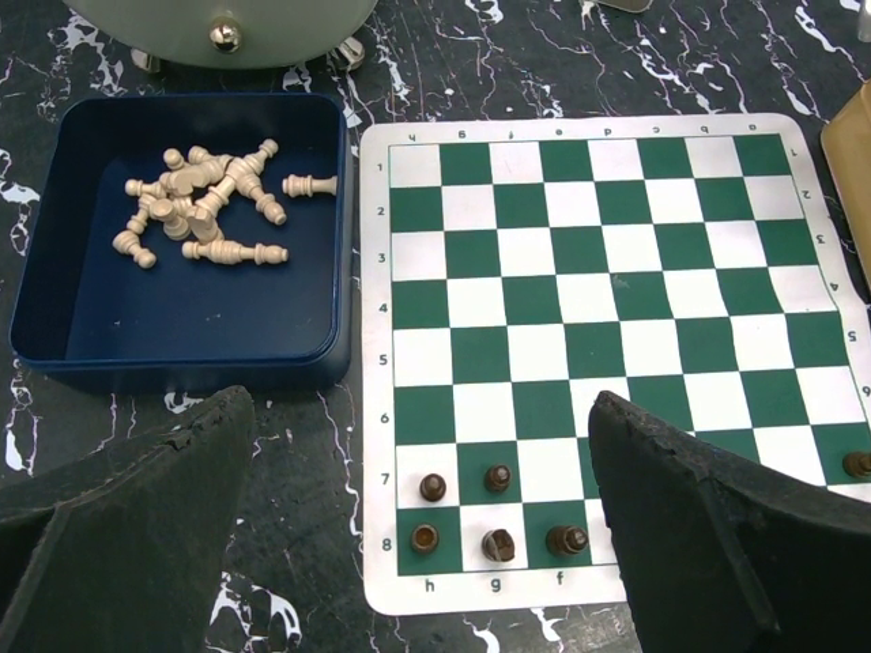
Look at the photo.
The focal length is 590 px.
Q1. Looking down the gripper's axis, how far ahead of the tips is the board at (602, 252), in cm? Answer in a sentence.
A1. Measured along the approach axis, the fingertips are short of the board at (602, 252) by 21.8 cm.

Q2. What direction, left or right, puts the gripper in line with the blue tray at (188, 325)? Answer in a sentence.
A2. Compared with the jaws, the blue tray at (188, 325) is off to the left.

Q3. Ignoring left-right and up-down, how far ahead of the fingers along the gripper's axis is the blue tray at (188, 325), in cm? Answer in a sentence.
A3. Depth-wise, along the approach, the blue tray at (188, 325) lies in front of the fingers by 16.5 cm.

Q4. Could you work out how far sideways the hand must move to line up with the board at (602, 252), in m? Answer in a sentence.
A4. Measured left/right from the fingertips, the board at (602, 252) sits 0.121 m to the right.

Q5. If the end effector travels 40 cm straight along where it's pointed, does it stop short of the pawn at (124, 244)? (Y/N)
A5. N

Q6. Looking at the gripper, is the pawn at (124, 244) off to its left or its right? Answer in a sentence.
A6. To line up with the pawn at (124, 244), the gripper must shift left.

